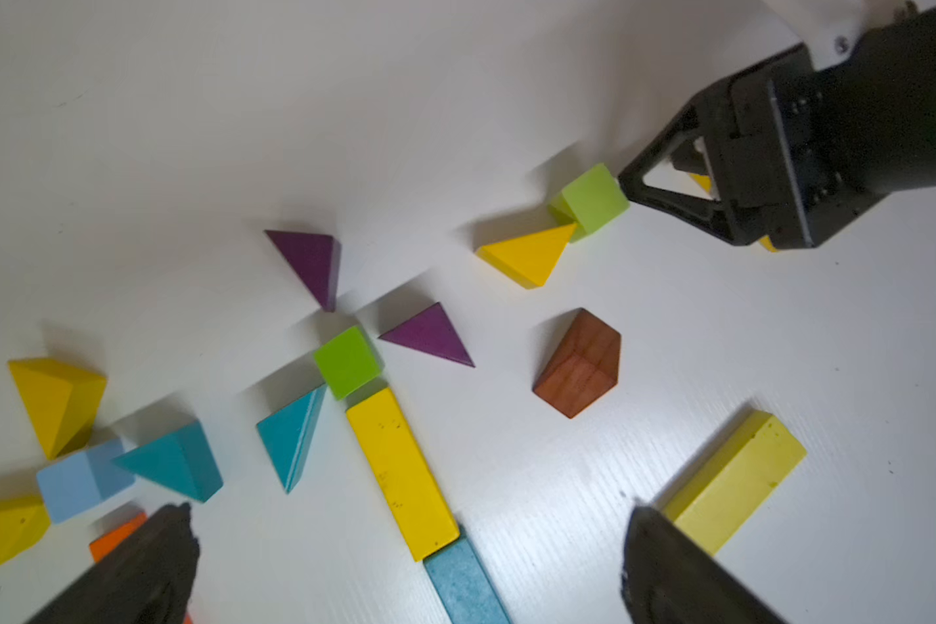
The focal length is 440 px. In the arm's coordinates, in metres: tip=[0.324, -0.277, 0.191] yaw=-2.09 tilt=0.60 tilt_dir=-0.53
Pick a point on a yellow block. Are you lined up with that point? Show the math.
Yellow block: at (416, 501)
Where the gripper would land if lowered straight down: (406, 406)
Offset right in the image ≈ 0.006 m
Offset up in the image ≈ -0.048 m
Image right, in the arm's axes = (cos(yaw), sin(yaw)) = (cos(-2.09), sin(-2.09)) = (-0.496, -0.868)
Image up, in the arm's axes = (-sin(yaw), cos(yaw)) = (0.868, -0.496)
Move = offset right · image right + offset up · image up = 0.006 · (-0.496, -0.868) + (-0.048) · (0.868, -0.496) = (-0.045, 0.019) m
Target = tip + move = (0.324, -0.277) + (-0.045, 0.019) = (0.279, -0.258) m
Distance to move = √((-0.045)² + 0.019²) = 0.049 m
Lined up (within 0.02 m)? 0.049 ≥ 0.02, so no
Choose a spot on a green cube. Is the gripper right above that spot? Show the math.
Green cube: at (345, 358)
Where the gripper would land if lowered straight down: (406, 406)
Offset right in the image ≈ -0.033 m
Offset up in the image ≈ 0.028 m
Image right, in the arm's axes = (cos(yaw), sin(yaw)) = (cos(-2.09), sin(-2.09)) = (-0.496, -0.868)
Image up, in the arm's axes = (-sin(yaw), cos(yaw)) = (0.868, -0.496)
Move = offset right · image right + offset up · image up = -0.033 · (-0.496, -0.868) + 0.028 · (0.868, -0.496) = (0.041, 0.015) m
Target = tip + move = (0.324, -0.277) + (0.041, 0.015) = (0.365, -0.262) m
Distance to move = √(0.041² + 0.015²) = 0.044 m
Lined up (within 0.02 m)? 0.044 ≥ 0.02, so no
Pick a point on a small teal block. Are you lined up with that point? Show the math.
Small teal block: at (455, 569)
Where the gripper would land if lowered straight down: (406, 406)
Offset right in the image ≈ 0.028 m
Offset up in the image ≈ -0.084 m
Image right, in the arm's axes = (cos(yaw), sin(yaw)) = (cos(-2.09), sin(-2.09)) = (-0.496, -0.868)
Image up, in the arm's axes = (-sin(yaw), cos(yaw)) = (0.868, -0.496)
Move = offset right · image right + offset up · image up = 0.028 · (-0.496, -0.868) + (-0.084) · (0.868, -0.496) = (-0.087, 0.017) m
Target = tip + move = (0.324, -0.277) + (-0.087, 0.017) = (0.237, -0.260) m
Distance to move = √((-0.087)² + 0.017²) = 0.089 m
Lined up (within 0.02 m)? 0.089 ≥ 0.02, so no
